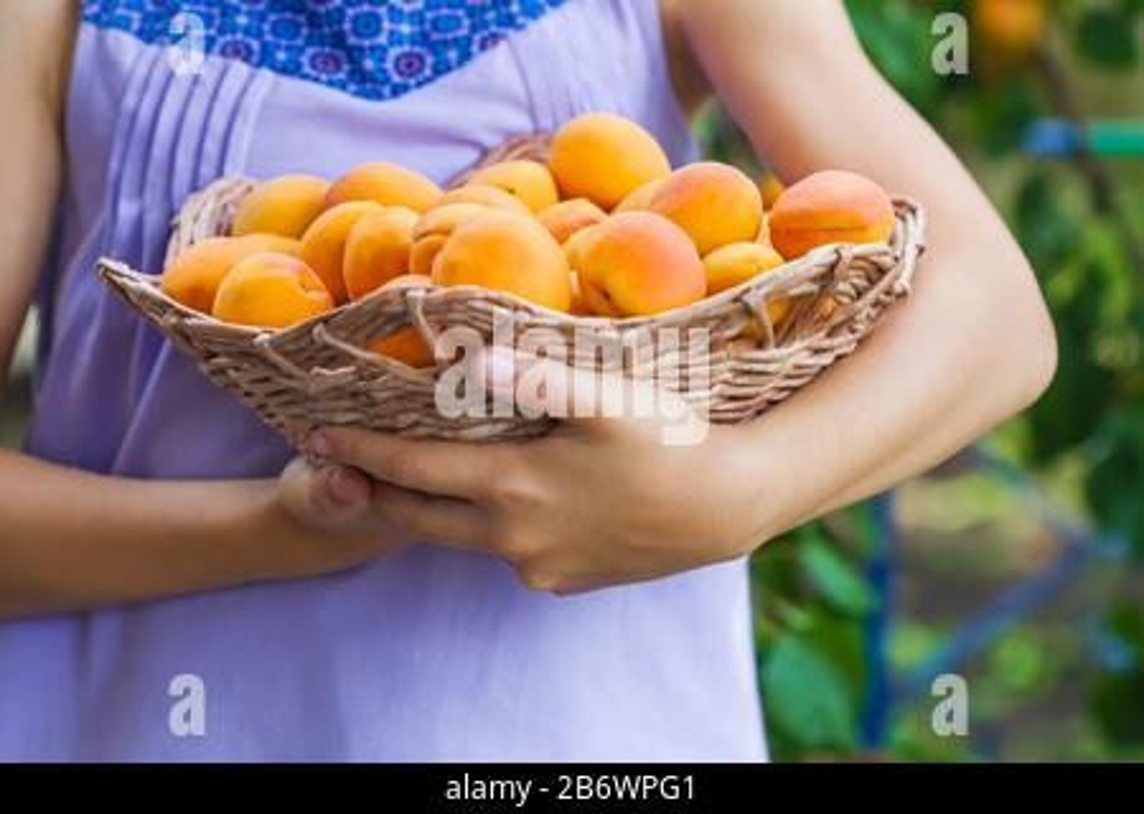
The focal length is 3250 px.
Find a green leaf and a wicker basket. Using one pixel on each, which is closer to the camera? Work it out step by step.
Green leaf: at (807, 698), depth ≈ 184.0 cm
Wicker basket: at (646, 344), depth ≈ 111.6 cm
Depths: 111.6 < 184.0
Closer: wicker basket
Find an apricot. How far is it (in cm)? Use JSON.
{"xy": [507, 260], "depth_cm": 112.7}
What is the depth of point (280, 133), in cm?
130.9
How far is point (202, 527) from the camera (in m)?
1.275
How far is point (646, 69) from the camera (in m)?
1.344
